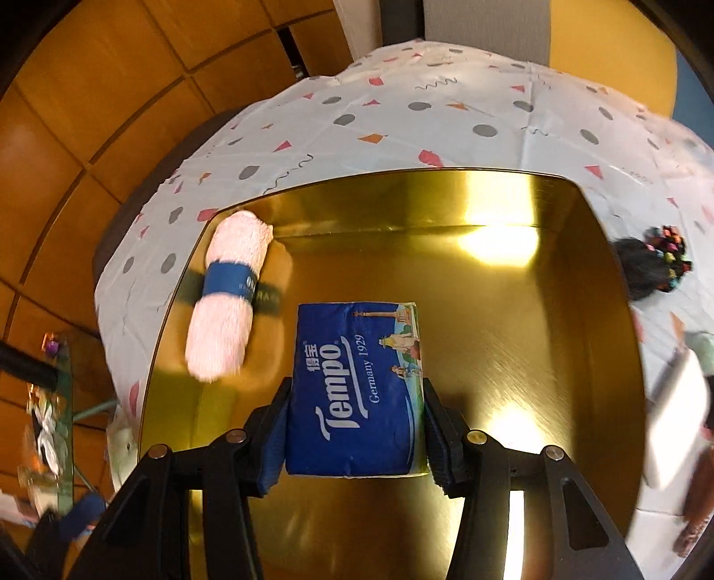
Okay, the surface at (188, 187) versus the spotted cloth near (446, 121): which one's closer to the camera?
A. the surface at (188, 187)
B. the spotted cloth near (446, 121)
B
Does the gap between the lens and the gold tray near (558, 357) exceed 60 mm?
A. No
B. Yes
B
Determine whether the rolled pink towel near (228, 304) or the blue tissue pack near (355, 388) is closer to the camera.
A. the blue tissue pack
B. the rolled pink towel
A
Is the surface at (433, 258) less than 340 mm from the camera?
A. Yes
B. No
A
Which has the larger depth value, the surface at (378, 513) or the surface at (363, 132)?
A. the surface at (378, 513)
B. the surface at (363, 132)
B
As seen in the photo, which lies farther from the camera: the surface at (400, 323) or the surface at (253, 374)?
A. the surface at (253, 374)
B. the surface at (400, 323)
A
From the gold tray near (558, 357), how far is the spotted cloth near (446, 121)?
A. 541 mm
B. 272 mm
B
How far into the scene is the surface at (353, 338), counting from the camera?
A. 109 mm
B. 169 mm
A
